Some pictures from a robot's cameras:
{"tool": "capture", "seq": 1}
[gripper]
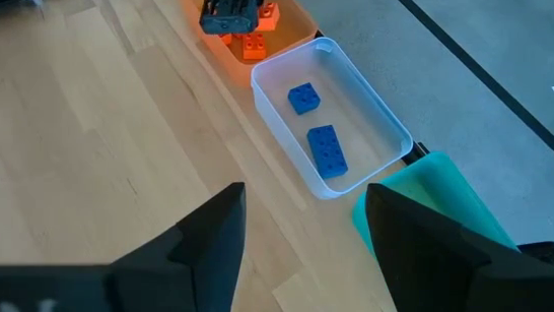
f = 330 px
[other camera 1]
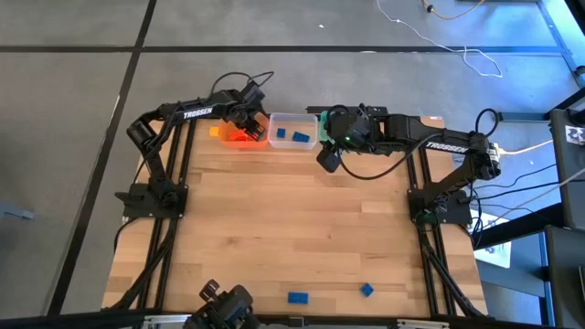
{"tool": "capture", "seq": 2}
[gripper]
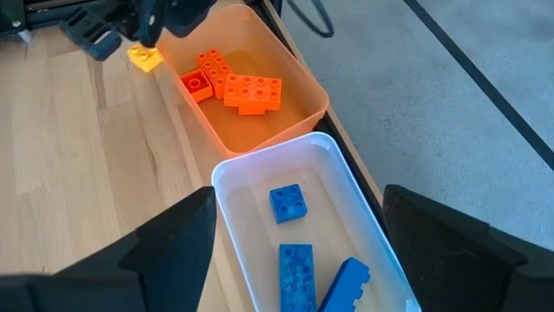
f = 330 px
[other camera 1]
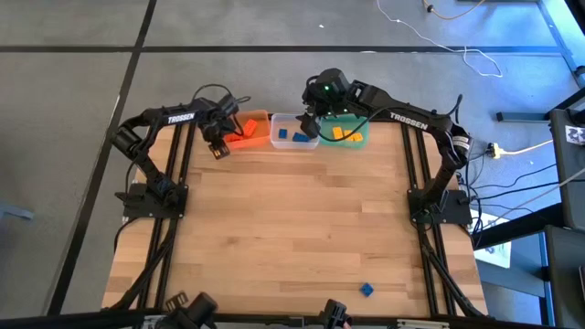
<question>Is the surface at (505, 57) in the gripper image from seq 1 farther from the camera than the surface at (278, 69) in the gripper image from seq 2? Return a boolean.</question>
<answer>True</answer>
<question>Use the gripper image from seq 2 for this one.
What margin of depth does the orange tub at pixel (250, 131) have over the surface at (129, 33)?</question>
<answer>6.4 cm</answer>
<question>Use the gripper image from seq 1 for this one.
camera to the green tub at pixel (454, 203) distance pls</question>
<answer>41.3 cm</answer>
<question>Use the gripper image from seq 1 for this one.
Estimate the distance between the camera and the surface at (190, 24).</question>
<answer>49.0 cm</answer>
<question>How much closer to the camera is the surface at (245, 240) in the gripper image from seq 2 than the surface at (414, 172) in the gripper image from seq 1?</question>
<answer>8.1 cm</answer>
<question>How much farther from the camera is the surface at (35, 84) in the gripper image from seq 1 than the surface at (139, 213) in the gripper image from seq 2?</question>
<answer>7.6 cm</answer>
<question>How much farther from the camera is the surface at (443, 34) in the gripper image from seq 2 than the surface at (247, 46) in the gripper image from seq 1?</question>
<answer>119.9 cm</answer>
